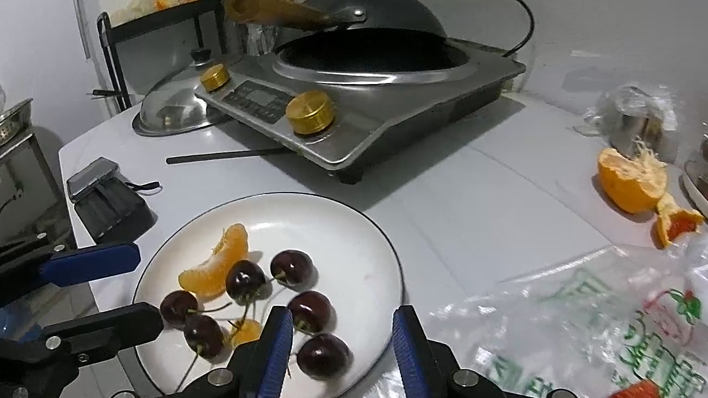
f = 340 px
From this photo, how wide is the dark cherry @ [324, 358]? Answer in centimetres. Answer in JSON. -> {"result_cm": 2.6}
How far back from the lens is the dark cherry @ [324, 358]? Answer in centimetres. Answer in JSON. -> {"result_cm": 16.8}
